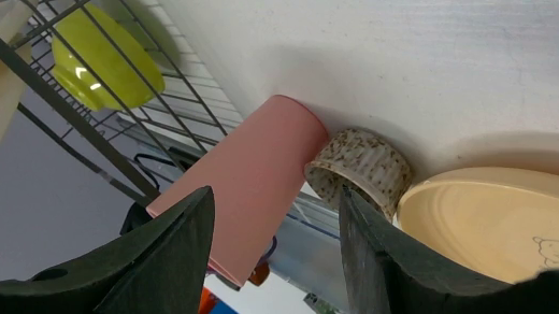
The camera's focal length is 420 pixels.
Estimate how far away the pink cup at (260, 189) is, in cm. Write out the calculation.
Real size ~ 7.0 cm
Edge pixels: (214, 148), (286, 212)
Size in the image = sqrt((286 - 214)**2 + (212 - 148)**2) = 96 px
Distance from the camera = focal length * real size / size in the image = 420 * 7.0 / 96 = 30.6 cm
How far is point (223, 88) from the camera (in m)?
0.387
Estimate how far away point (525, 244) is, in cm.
26.6
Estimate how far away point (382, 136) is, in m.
0.281
